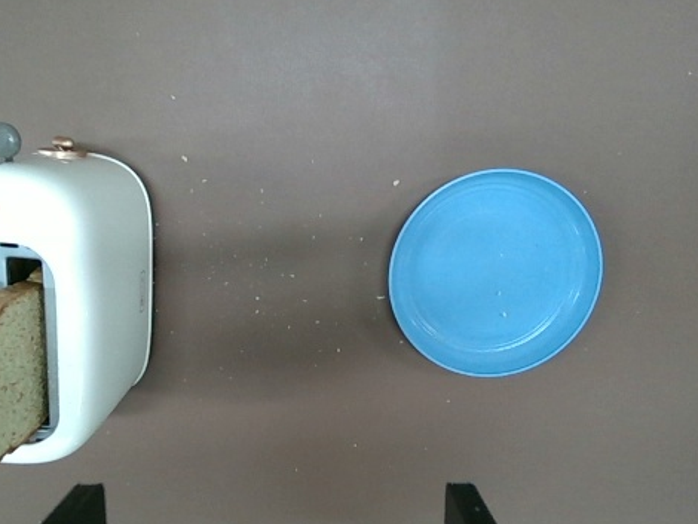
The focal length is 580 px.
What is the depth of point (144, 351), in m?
0.552
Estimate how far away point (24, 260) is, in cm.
40.9
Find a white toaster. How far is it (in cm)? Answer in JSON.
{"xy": [85, 288], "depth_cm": 40.3}
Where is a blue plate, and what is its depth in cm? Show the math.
Position in the image: (496, 273)
Opposite edges: (388, 273), (602, 273)
Span in pixels = 602 - 388 = 214 px
Actual span ≈ 20.0 cm
Depth = focal length · actual span / span in pixels = 580 · 20.0 / 214 = 54.2 cm
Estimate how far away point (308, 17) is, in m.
0.502
